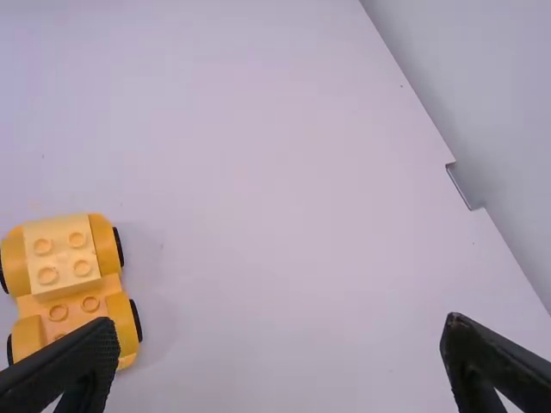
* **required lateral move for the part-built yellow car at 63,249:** Left.
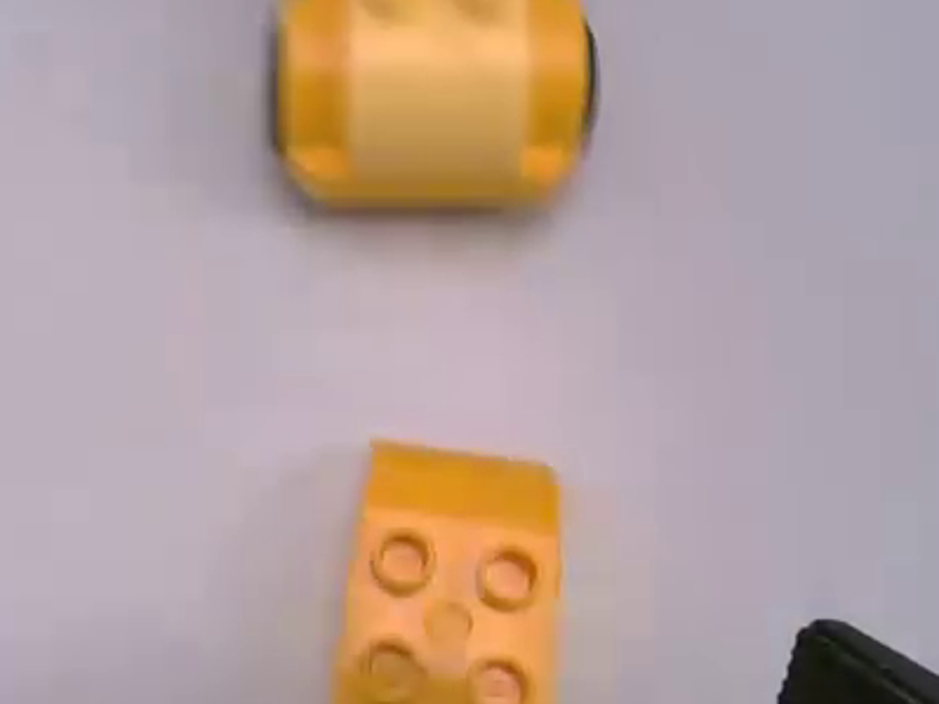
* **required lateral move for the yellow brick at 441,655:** Right.
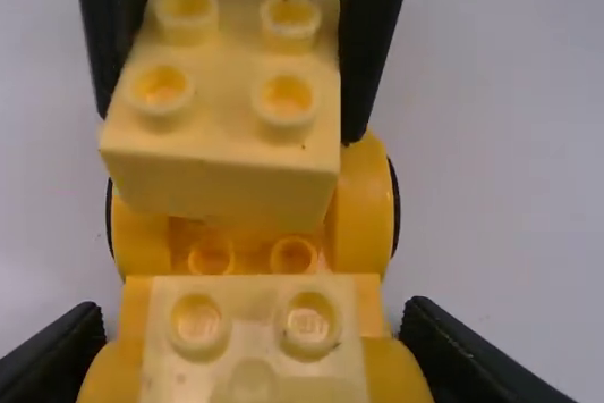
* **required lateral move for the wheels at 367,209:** Right.
